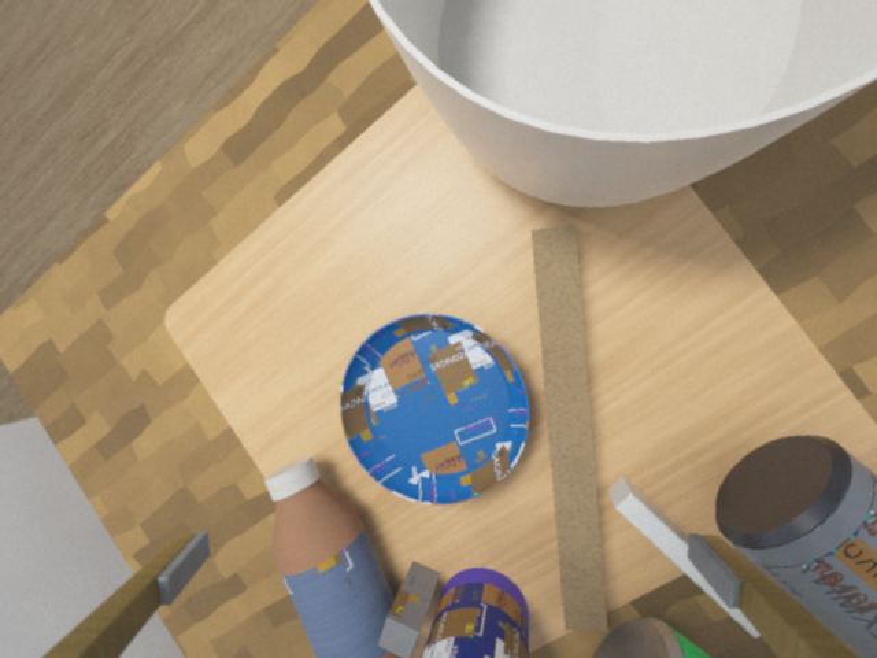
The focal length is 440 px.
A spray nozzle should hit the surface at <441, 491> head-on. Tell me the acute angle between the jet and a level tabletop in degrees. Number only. 32
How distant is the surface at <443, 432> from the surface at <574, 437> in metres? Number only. 0.077
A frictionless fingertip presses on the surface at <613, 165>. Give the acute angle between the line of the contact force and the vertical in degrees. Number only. 89
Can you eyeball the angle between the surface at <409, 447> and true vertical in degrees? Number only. 90
